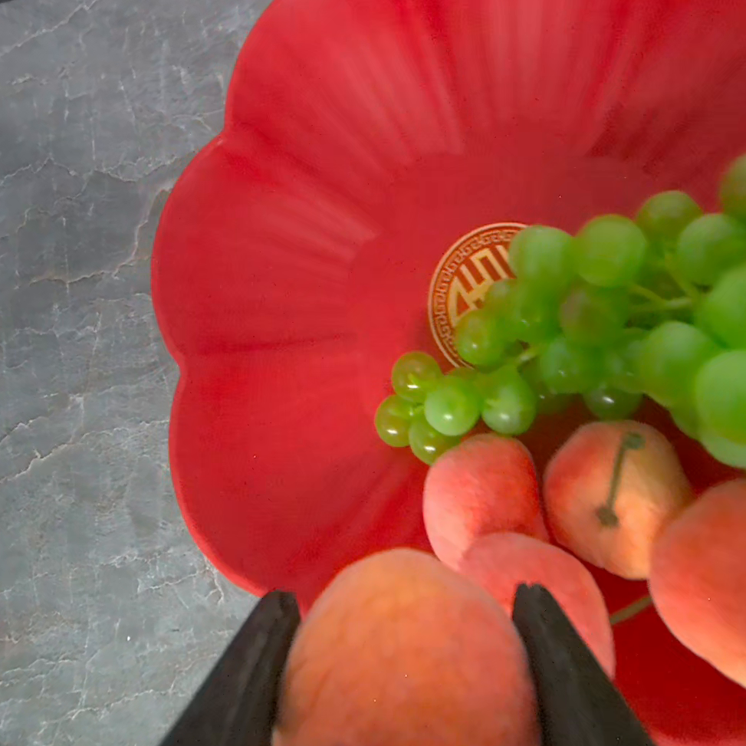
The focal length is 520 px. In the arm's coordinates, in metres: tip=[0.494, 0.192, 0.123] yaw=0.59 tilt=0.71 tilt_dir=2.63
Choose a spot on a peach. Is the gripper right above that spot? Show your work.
Peach: pixel (405, 665)
Spot straight below the gripper: (397, 614)
Offset right in the picture ≈ 0.010 m
Offset up in the picture ≈ 0.002 m
Picture right, in the arm's axes = (cos(yaw), sin(yaw)) = (cos(0.59), sin(0.59)) = (0.831, 0.556)
Picture up, in the arm's axes = (-sin(yaw), cos(yaw)) = (-0.556, 0.831)
Move = offset right · picture right + offset up · picture up = 0.010 · (0.831, 0.556) + 0.002 · (-0.556, 0.831) = (0.007, 0.007) m
Target = tip + move = (0.494, 0.192) + (0.007, 0.007) = (0.501, 0.199) m
Distance to move = √(0.007² + 0.007²) = 0.010 m
Lined up (within 0.02 m)? 0.010 < 0.02, so yes
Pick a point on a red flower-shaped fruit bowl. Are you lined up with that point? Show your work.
Red flower-shaped fruit bowl: pixel (401, 100)
Spot straight below the gripper: (397, 614)
Offset right in the picture ≈ -0.032 m
Offset up in the picture ≈ 0.149 m
Picture right, in the arm's axes = (cos(yaw), sin(yaw)) = (cos(0.59), sin(0.59)) = (0.831, 0.556)
Picture up, in the arm's axes = (-sin(yaw), cos(yaw)) = (-0.556, 0.831)
Move = offset right · picture right + offset up · picture up = -0.032 · (0.831, 0.556) + 0.149 · (-0.556, 0.831) = (-0.109, 0.106) m
Target = tip + move = (0.494, 0.192) + (-0.109, 0.106) = (0.385, 0.298) m
Distance to move = √((-0.109)² + 0.106²) = 0.152 m
Lined up (within 0.02 m)? 0.152 ≥ 0.02, so no
